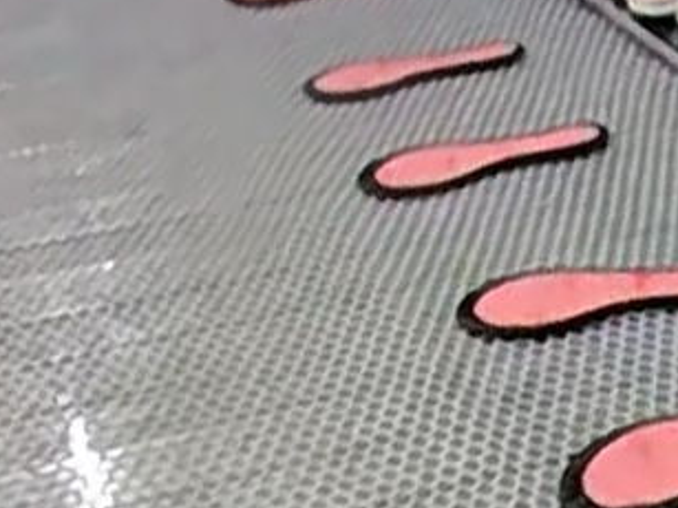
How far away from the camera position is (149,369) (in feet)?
3.635

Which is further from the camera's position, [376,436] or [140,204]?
[140,204]

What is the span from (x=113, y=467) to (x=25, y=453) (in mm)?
70

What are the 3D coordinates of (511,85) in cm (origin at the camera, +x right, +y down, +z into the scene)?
(16.9, -16.6, 150.9)

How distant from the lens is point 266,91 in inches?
60.21

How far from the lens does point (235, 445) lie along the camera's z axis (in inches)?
40.01

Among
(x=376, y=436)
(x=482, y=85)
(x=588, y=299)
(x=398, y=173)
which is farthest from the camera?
(x=482, y=85)

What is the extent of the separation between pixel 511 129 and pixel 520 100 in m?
0.073

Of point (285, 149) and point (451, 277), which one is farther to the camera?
point (285, 149)

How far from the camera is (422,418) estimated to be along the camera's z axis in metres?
1.040

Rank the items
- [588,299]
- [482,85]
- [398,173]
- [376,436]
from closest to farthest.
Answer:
[376,436], [588,299], [398,173], [482,85]

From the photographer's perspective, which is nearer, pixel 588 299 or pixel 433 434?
pixel 433 434

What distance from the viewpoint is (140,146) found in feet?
4.763

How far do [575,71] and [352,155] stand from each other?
276 millimetres

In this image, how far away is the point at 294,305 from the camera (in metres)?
1.159

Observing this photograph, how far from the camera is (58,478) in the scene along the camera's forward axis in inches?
40.03

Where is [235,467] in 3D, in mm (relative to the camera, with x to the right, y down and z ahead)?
(-66, 136, 991)

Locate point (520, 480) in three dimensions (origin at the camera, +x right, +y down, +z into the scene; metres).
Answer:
(0.114, 0.142, 0.962)

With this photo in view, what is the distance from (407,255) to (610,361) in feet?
0.703

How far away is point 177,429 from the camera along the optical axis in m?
1.038

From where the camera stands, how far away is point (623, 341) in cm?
107.9

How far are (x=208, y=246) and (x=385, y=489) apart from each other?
1.181ft

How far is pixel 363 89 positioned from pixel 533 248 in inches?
15.54
